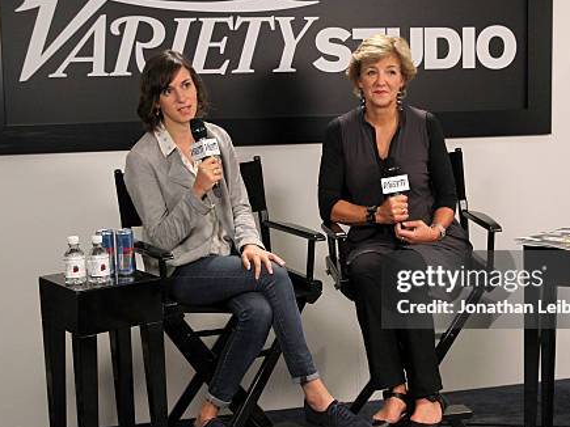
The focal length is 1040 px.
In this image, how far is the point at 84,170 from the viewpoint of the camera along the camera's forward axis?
13.2 feet

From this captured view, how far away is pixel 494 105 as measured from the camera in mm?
4428

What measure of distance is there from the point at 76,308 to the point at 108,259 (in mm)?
195

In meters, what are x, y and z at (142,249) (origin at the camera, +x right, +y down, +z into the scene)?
(-0.48, 0.12, 3.53)

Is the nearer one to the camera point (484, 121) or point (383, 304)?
point (383, 304)

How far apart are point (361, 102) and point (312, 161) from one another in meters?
0.32

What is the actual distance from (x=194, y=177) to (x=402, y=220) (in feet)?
2.46

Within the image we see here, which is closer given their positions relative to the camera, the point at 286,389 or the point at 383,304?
the point at 383,304

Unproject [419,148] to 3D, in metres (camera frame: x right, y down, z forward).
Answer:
(0.50, -0.24, 3.84)

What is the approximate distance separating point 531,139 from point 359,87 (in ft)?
3.32

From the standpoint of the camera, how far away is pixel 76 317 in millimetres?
3192

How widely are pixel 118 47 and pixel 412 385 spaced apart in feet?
5.58

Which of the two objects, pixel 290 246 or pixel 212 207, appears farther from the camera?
pixel 290 246

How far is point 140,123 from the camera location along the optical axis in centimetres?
405

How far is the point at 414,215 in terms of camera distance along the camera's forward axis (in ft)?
12.5

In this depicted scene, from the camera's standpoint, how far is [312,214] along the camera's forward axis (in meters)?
4.28

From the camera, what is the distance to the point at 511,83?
175 inches

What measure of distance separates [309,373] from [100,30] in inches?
61.0

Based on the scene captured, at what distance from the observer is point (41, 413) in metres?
4.14

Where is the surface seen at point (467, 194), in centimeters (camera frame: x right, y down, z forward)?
(78, -8, 447)

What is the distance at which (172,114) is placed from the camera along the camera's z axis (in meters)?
3.63
